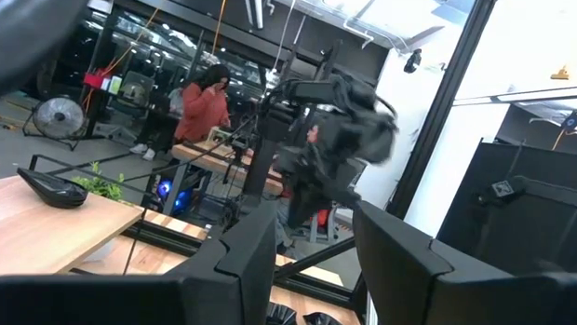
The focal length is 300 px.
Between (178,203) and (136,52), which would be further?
(136,52)

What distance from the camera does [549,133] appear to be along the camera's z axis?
3.44m

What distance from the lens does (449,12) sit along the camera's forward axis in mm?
2776

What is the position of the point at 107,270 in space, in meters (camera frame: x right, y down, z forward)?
(-0.342, 0.204, 0.566)

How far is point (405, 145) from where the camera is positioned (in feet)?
12.46

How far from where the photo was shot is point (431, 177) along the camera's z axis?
358.6 centimetres

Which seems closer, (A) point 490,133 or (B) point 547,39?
(B) point 547,39

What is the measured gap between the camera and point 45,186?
1.398ft

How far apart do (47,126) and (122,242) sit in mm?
3698

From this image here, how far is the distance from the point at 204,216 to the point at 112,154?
2.04m

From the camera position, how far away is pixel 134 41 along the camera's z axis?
407.7 centimetres

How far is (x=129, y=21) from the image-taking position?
4.06 meters

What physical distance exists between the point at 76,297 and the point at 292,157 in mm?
464

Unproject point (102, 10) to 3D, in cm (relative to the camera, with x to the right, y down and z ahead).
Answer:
(-248.1, -202.8, 400.9)

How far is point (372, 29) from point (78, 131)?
393.1cm

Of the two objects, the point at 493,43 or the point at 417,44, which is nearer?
the point at 493,43

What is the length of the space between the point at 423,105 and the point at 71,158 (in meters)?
4.13

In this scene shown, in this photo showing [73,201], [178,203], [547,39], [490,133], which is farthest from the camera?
[490,133]

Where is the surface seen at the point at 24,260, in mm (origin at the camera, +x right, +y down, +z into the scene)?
(-274, 101, 310)

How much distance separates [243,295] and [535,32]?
146.06 inches

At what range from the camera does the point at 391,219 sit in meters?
0.09

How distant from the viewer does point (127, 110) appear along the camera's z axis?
12.775 feet

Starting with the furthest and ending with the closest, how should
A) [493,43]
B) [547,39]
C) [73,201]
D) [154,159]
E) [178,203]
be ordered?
[154,159] → [493,43] → [547,39] → [178,203] → [73,201]
